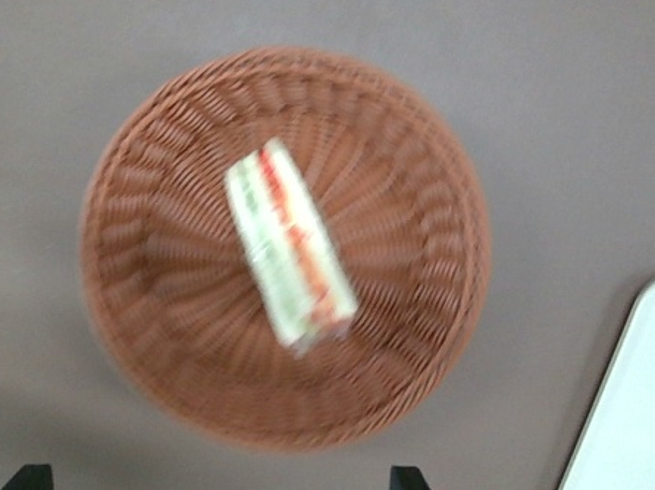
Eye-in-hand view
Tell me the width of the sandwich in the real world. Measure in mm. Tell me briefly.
Probably around 57 mm.
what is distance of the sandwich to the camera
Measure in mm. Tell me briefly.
Roughly 368 mm.
